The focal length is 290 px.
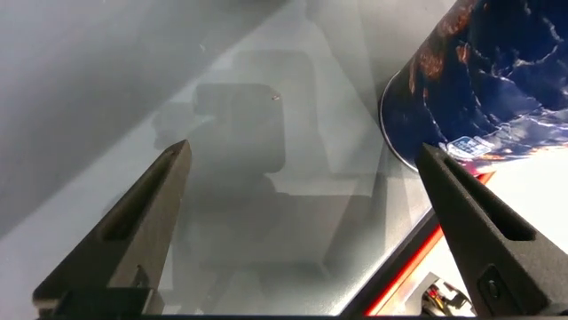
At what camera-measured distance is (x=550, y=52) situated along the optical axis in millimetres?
67

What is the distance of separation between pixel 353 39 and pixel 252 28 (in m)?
0.059

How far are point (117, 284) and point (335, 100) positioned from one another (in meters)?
0.130

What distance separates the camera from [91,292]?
0.062 metres

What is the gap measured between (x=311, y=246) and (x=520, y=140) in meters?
0.092

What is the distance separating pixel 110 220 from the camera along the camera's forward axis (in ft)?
0.269

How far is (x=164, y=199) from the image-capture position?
0.325 ft

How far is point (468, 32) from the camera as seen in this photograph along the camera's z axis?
0.087 metres

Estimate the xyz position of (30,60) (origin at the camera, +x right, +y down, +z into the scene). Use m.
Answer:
(-0.144, -0.061, 0.166)

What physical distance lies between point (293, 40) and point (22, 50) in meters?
0.156

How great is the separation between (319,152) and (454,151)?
62 mm

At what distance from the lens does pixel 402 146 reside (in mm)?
141

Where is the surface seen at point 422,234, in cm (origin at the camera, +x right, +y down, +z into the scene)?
(6.9, 3.3, 14.1)

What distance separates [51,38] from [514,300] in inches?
9.49

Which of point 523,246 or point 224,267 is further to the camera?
point 224,267

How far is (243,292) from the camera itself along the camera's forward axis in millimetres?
136

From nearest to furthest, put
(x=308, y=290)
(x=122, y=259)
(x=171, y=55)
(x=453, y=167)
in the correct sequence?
1. (x=122, y=259)
2. (x=453, y=167)
3. (x=308, y=290)
4. (x=171, y=55)

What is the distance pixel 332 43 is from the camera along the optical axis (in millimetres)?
167

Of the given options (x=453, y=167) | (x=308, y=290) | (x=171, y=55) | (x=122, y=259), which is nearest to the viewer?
(x=122, y=259)

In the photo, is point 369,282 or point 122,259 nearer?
point 122,259

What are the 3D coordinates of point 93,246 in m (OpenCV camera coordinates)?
(-0.048, 0.020, 0.074)

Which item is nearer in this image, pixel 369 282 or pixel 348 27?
pixel 369 282

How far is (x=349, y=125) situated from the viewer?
155 mm
